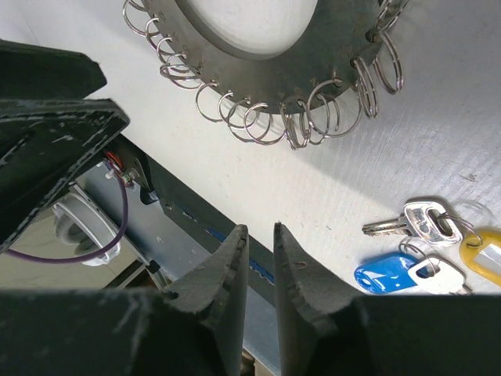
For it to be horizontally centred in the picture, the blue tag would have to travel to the left.
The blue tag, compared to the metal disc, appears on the right side in the image.
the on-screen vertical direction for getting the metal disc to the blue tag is down
